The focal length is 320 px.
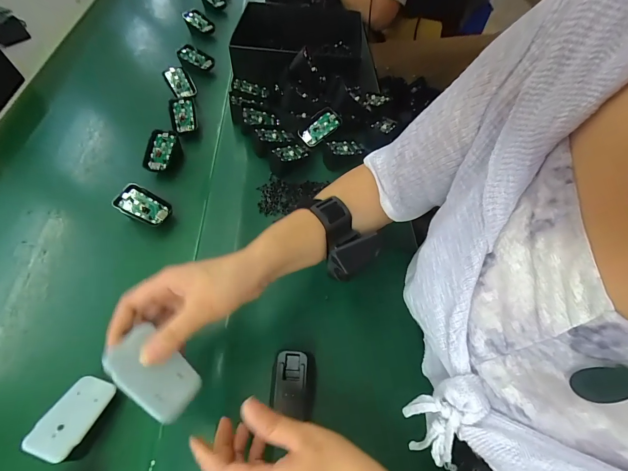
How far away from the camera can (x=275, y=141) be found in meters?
0.50

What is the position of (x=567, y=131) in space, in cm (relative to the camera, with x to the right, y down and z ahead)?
(13.7, -5.6, 17.0)

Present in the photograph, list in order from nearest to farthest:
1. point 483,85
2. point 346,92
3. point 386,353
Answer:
point 483,85 < point 386,353 < point 346,92

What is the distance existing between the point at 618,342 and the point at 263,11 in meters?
0.72

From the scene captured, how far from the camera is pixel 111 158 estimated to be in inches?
48.03

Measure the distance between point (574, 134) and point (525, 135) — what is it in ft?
0.08

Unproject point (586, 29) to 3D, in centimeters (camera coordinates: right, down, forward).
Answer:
(14.7, -11.1, 17.1)

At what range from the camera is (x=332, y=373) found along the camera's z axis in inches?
13.85

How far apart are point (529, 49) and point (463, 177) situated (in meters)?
0.09

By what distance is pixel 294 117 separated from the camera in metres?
0.53

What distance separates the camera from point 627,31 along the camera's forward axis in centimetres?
15.9

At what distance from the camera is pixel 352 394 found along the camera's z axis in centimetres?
33.6

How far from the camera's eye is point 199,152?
0.55 metres

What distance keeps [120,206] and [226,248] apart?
0.600 feet

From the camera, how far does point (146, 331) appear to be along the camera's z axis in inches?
10.01

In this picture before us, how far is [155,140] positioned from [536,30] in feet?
1.60

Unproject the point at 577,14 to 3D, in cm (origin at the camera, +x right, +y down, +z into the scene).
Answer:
(14.6, -12.2, 17.5)

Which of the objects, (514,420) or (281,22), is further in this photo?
(281,22)

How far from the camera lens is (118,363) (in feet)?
0.78

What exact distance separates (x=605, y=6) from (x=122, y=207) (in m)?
0.49

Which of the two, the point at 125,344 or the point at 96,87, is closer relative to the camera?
the point at 125,344

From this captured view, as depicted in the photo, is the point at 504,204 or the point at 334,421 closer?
the point at 504,204

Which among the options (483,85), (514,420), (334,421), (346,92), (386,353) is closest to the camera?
(514,420)
